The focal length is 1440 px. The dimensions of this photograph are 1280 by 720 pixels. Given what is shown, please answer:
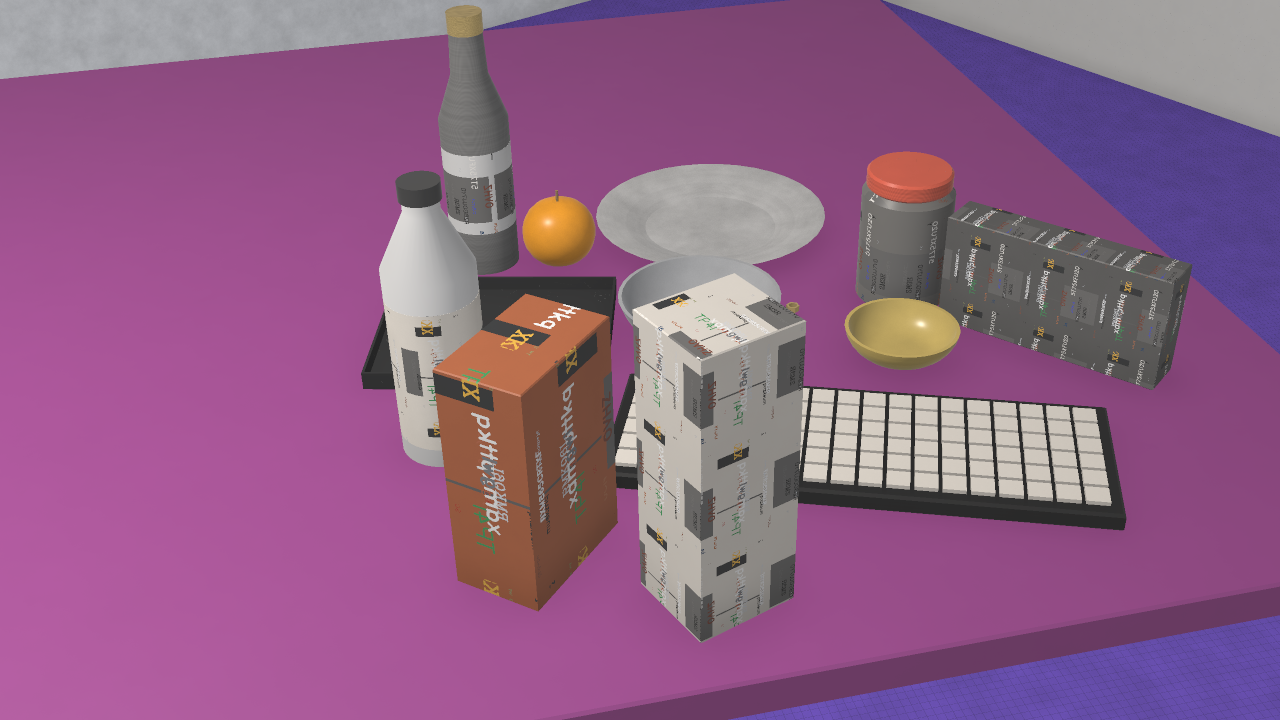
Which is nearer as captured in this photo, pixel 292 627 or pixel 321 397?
pixel 292 627

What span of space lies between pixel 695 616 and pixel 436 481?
24.4 centimetres

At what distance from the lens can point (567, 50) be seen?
1.747m

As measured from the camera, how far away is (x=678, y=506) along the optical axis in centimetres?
85.3

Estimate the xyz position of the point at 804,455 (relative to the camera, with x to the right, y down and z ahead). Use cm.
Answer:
(11.7, 6.8, 102.4)

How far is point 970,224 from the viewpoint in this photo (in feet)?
3.750

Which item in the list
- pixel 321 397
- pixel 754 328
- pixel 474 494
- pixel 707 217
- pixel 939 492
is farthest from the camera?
pixel 707 217

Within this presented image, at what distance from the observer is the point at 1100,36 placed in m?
3.956

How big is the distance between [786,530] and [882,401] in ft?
0.730

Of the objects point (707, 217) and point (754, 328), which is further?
point (707, 217)

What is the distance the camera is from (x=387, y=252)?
980 mm

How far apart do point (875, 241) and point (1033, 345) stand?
151 millimetres

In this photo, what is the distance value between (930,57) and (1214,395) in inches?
28.31

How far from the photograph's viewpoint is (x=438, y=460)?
3.422 feet

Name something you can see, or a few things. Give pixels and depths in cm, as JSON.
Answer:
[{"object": "bowl", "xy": [902, 332], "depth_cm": 117.7}]

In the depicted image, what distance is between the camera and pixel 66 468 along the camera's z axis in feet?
3.462

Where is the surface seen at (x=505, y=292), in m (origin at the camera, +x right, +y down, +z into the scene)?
(-0.117, -0.059, 1.251)

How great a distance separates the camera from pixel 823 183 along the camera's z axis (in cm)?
142.4
